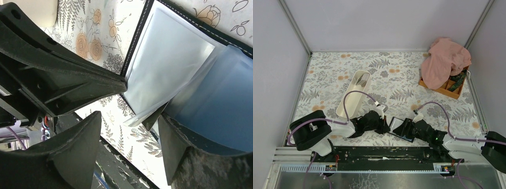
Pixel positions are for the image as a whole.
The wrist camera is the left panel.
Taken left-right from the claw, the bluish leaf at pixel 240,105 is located 6.7cm right.
